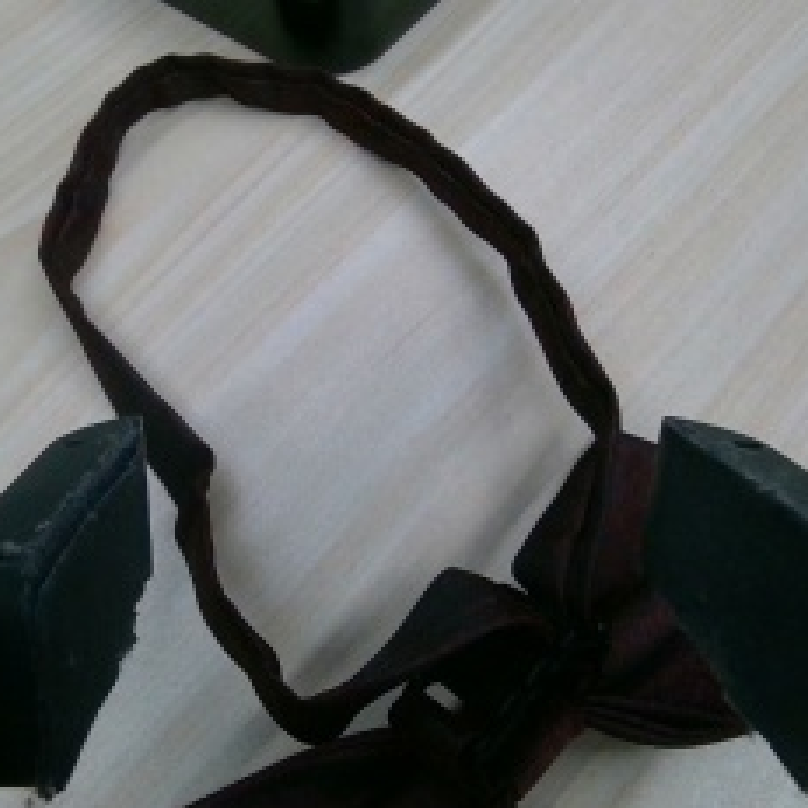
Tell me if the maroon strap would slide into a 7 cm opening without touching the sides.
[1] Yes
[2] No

2

